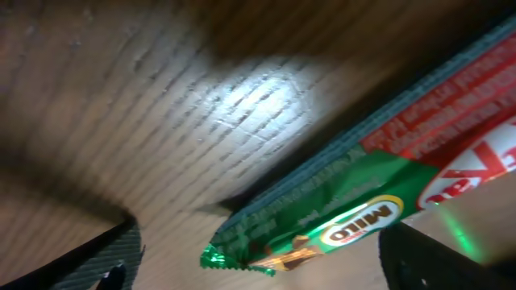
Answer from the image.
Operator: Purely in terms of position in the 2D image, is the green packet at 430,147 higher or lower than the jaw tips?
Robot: Higher
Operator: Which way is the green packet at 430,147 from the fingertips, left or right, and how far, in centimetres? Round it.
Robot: Right: 4 centimetres
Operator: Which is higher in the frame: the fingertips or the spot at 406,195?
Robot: The spot at 406,195
